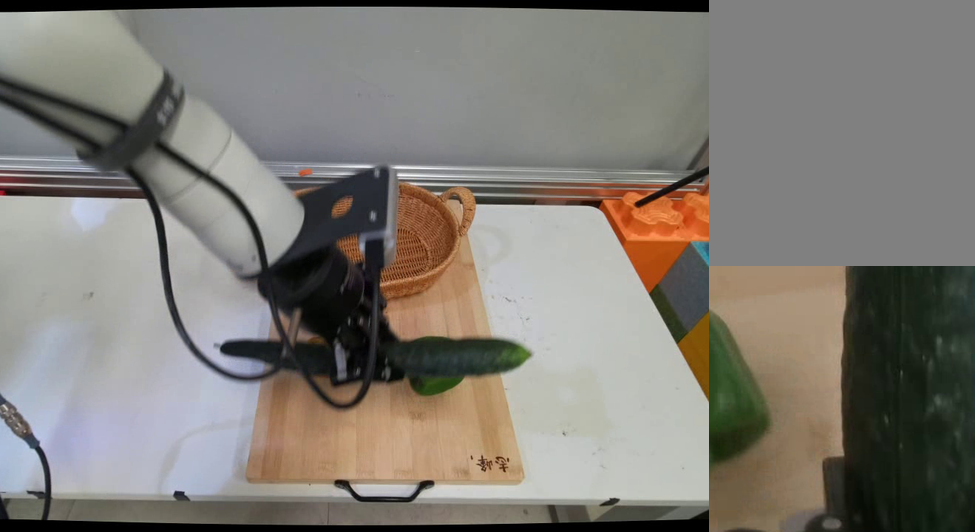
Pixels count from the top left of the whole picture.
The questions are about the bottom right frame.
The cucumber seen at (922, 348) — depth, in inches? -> 5.9 inches
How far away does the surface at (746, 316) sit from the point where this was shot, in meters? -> 0.396 meters
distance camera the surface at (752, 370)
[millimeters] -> 390 millimeters
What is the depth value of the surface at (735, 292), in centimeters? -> 39.9 centimeters
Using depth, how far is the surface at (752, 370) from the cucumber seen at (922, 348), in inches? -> 9.7 inches
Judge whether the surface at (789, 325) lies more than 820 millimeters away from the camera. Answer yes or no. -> no
